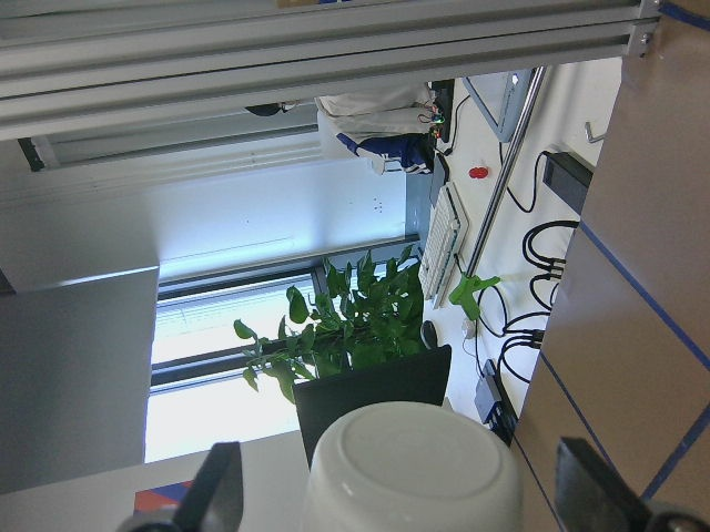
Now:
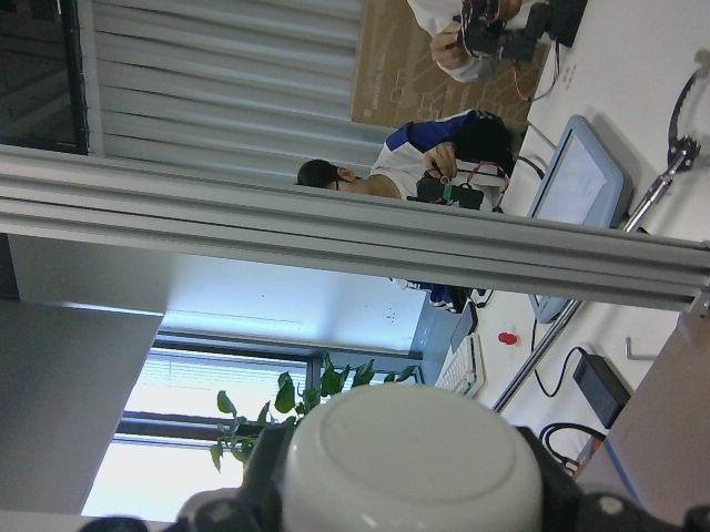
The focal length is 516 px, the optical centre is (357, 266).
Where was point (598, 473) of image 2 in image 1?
[582, 257]
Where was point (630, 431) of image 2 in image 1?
[599, 207]
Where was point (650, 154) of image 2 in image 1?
out of view
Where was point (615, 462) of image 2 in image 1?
[592, 240]
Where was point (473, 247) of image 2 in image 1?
[382, 37]
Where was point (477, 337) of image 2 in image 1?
[452, 184]
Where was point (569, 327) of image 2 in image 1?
[530, 135]
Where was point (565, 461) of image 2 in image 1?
[552, 262]
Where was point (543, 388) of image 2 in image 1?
[520, 206]
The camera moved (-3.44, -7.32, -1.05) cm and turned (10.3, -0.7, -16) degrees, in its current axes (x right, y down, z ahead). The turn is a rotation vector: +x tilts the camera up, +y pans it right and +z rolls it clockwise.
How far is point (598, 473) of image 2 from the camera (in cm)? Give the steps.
Same point in image 1: (582, 257)
Lens distortion: small
Corrected for the turn = (582, 257) rotated by (-10.3, 0.7, 16) degrees = (575, 415)
Disparity in y = 415 - 473 = -58 px
Pixels from centre = 415 - 266 = 149 px
Depth = (focal length · move down - pixels from centre · move ahead) / disparity = (516 · (-7.32) - 149 · (-1.05)) / (-58) = (-3777.12 - (-156.45)) / (-58) = -3620.67 / (-58) = 62.4 cm
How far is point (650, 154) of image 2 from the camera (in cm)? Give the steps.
Same point in image 1: out of view, so can't triangulate
Depth by eye ≈ 70.4 cm
